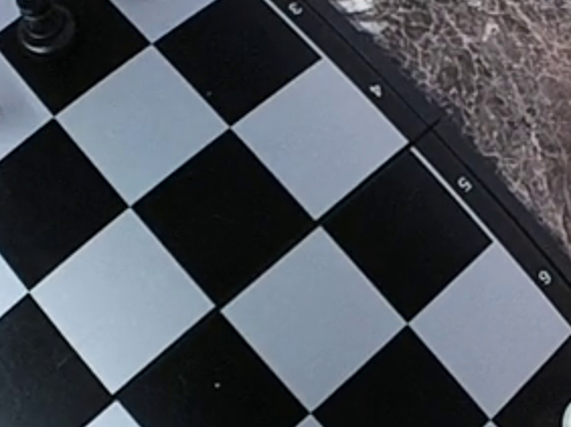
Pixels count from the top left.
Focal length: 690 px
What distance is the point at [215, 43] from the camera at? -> The range from the camera to the point at [215, 43] is 17.8 cm.
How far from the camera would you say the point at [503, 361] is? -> The z-distance from the camera to the point at [503, 361] is 16.3 cm.
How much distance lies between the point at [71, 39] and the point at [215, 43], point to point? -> The segment joining the point at [71, 39] and the point at [215, 43] has a length of 3.7 cm.
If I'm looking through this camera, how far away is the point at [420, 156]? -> Measured from the camera, the point at [420, 156] is 17.5 cm away.
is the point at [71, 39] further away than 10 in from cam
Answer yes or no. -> no
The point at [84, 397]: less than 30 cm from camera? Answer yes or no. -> yes
